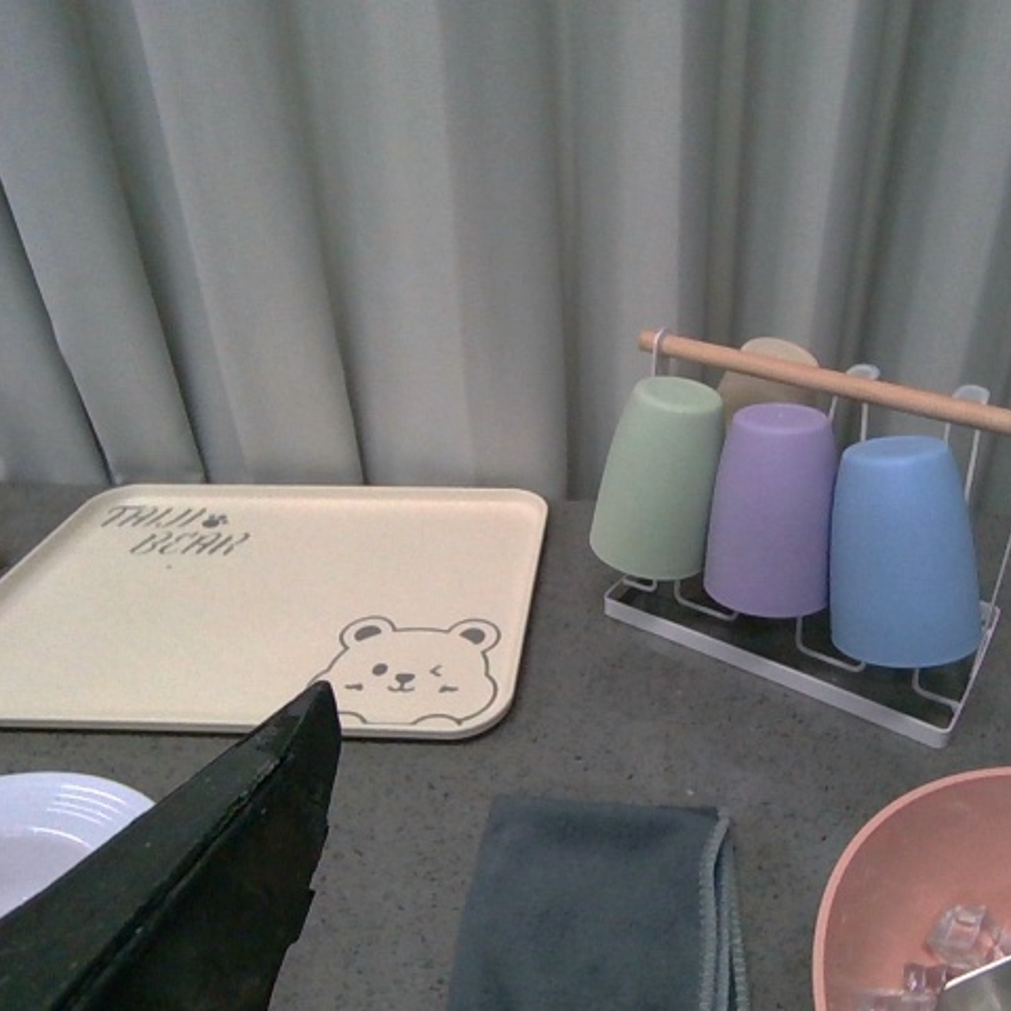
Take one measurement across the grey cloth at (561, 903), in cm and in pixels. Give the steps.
Actual span: about 12.1 cm
Opposite edges: (468, 903), (736, 903)
Span in the image = 736 - 468 = 268 px
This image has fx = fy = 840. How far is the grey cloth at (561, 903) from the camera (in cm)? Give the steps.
Distance = focal length * actual span / span in the image = 840 * 12.1 / 268 = 37.9 cm
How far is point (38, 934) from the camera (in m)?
0.062
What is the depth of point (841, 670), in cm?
51.0
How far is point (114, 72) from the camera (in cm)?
56.8
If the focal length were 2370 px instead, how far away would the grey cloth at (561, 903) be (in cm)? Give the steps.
Distance = focal length * actual span / span in the image = 2370 * 12.1 / 268 = 107.0 cm
